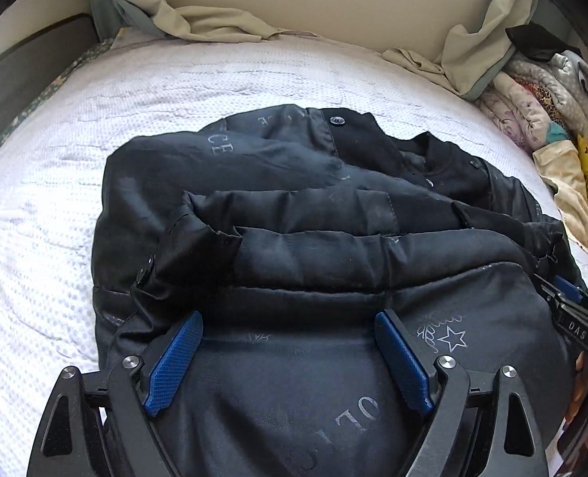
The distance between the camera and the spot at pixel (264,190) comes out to 134 mm.
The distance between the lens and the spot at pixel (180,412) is 68 mm.
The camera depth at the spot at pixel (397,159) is 204 mm.
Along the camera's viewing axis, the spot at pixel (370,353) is 102 mm out.
